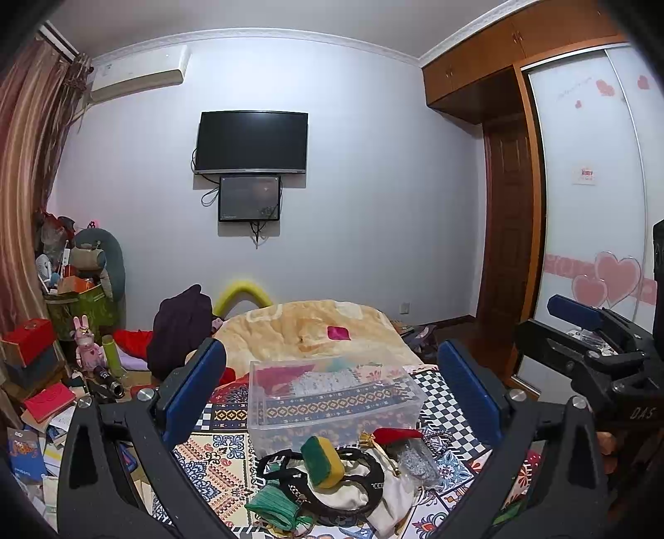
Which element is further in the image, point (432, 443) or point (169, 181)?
point (169, 181)

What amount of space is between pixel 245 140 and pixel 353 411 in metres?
1.60

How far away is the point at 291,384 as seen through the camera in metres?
0.43

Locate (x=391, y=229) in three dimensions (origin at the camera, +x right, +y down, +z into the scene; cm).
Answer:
(45.2, -30.0, 192.5)

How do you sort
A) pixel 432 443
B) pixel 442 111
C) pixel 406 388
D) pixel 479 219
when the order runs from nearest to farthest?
1. pixel 432 443
2. pixel 406 388
3. pixel 442 111
4. pixel 479 219

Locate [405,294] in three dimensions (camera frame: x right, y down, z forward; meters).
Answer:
(0.612, 0.221, 2.077)

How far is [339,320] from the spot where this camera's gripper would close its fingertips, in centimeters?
89.4

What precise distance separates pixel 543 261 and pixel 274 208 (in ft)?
5.44

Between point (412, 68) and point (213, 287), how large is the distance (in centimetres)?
252.2

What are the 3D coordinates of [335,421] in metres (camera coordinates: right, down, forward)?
(0.004, 0.202, 0.291)

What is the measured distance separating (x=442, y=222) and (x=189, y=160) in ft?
6.75

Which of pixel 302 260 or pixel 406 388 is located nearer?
pixel 406 388

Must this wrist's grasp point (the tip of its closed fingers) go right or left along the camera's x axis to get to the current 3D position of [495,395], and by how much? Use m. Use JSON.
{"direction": "right", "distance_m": 0.054}

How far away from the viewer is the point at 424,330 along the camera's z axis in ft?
5.54

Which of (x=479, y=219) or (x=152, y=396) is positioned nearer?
(x=152, y=396)

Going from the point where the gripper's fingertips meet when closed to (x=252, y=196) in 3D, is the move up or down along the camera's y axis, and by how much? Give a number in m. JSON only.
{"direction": "up", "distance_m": 0.482}

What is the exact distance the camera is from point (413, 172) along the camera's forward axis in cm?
190.1

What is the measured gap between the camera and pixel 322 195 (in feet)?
5.64

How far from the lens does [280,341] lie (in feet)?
2.92

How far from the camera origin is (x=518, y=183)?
168.8 centimetres

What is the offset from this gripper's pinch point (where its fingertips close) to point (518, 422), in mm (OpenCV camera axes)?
(56, 12, -80)

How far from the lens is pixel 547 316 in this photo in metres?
1.03

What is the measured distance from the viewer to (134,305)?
1.42m

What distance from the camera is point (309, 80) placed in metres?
1.53

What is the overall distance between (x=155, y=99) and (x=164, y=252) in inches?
45.66

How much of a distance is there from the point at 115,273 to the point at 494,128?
11.005 feet

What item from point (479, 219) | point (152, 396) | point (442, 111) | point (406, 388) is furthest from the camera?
point (479, 219)
